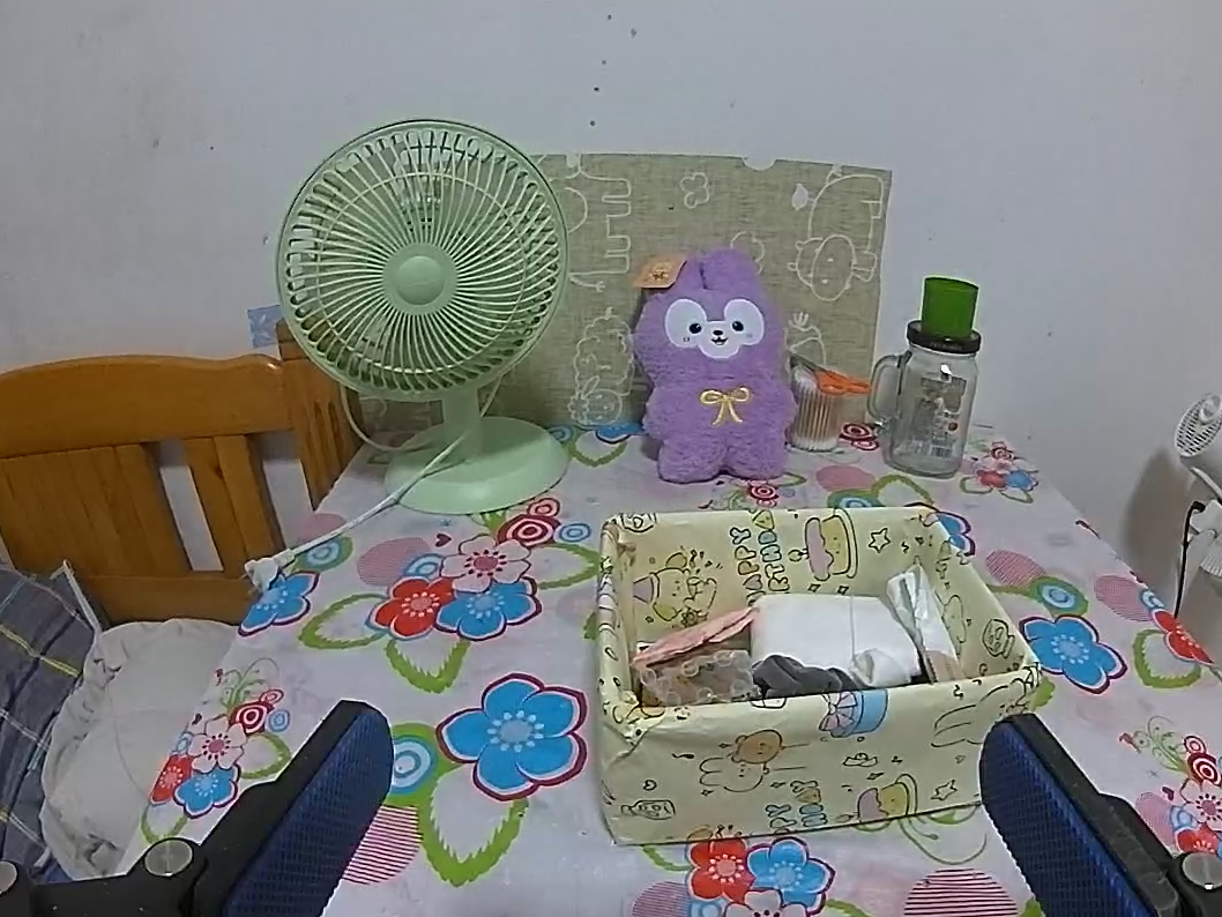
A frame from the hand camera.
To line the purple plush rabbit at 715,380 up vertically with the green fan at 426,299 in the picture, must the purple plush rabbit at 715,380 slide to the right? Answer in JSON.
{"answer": "no"}
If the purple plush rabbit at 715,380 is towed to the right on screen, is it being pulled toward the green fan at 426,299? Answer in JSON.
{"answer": "no"}
